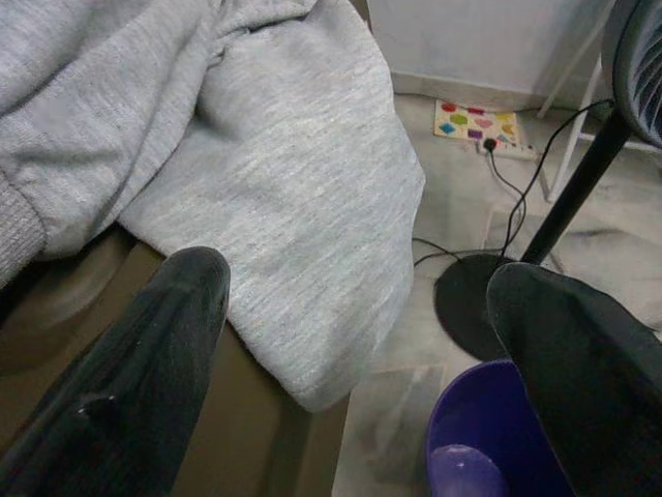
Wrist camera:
Figure out the depth difference between point x=628, y=17 and the closer point x=115, y=326
Measure in m. Answer in JSON.
Answer:
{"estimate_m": 0.334}
What depth does the camera see point x=112, y=68 at? Measure in m. Answer in JSON.
Answer:
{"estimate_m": 0.129}
I want to know how far point x=40, y=101 is from the camera. Measure in m. Answer in JSON.
Answer:
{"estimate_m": 0.111}
At what distance from the camera does point x=360, y=245 appear? Measure in m. Answer in JSON.
Answer:
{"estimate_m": 0.184}
Where along the depth axis is point x=203, y=249, counting from the camera? Measure in m. Answer in JSON.
Answer:
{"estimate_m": 0.098}
depth from camera for point x=78, y=308
Measure in m. Answer in JSON.
Answer:
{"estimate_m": 0.134}
